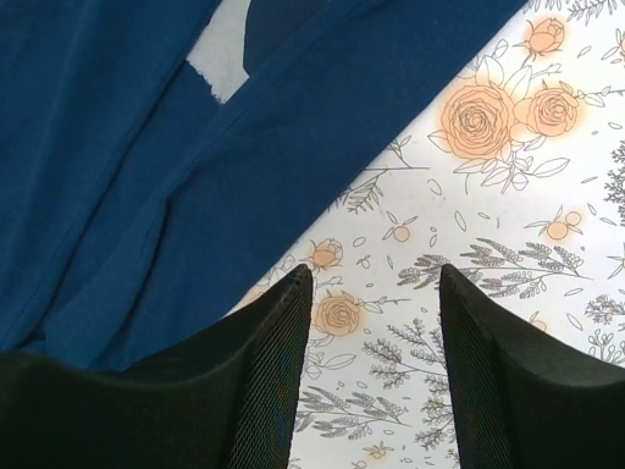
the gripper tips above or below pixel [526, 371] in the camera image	above
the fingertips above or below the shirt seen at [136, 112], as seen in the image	below
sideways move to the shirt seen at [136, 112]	14.0cm left
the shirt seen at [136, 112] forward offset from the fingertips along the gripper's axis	14.1cm
